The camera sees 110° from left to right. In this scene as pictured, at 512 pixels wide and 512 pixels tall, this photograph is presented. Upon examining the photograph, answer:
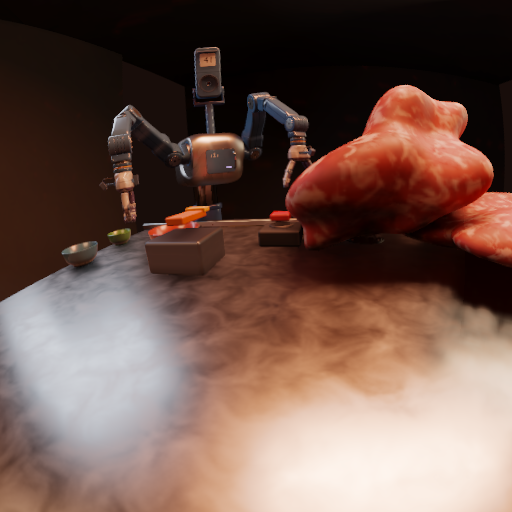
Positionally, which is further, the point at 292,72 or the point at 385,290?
the point at 292,72

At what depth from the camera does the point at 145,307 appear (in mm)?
422

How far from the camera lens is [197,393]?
0.241 m

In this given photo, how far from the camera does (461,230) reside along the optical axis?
1.191 feet

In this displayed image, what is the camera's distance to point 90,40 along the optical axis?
85.37 inches

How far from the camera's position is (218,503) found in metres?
0.129

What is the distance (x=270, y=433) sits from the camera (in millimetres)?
191

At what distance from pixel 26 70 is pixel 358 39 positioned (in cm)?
446.7

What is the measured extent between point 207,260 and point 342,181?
30.8 centimetres

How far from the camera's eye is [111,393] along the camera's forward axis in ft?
0.766

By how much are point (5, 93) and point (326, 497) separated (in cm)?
328.3

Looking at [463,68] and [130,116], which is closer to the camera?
[130,116]

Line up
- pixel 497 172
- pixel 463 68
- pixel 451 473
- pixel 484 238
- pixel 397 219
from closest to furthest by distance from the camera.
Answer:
1. pixel 451 473
2. pixel 484 238
3. pixel 397 219
4. pixel 463 68
5. pixel 497 172

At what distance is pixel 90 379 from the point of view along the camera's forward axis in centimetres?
25.1

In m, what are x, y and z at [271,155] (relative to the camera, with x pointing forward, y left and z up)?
(5.159, -0.316, 2.047)

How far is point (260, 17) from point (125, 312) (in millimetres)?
3790

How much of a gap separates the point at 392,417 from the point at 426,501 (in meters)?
0.089

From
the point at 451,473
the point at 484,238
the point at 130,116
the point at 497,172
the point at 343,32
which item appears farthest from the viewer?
the point at 497,172

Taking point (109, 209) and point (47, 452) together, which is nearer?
point (47, 452)

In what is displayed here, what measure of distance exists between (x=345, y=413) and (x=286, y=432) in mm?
56

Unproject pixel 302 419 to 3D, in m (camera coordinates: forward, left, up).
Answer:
(0.202, -0.041, -0.144)

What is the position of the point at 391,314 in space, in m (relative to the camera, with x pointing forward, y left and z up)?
(0.343, -0.195, -0.084)

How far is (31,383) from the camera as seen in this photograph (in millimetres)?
226
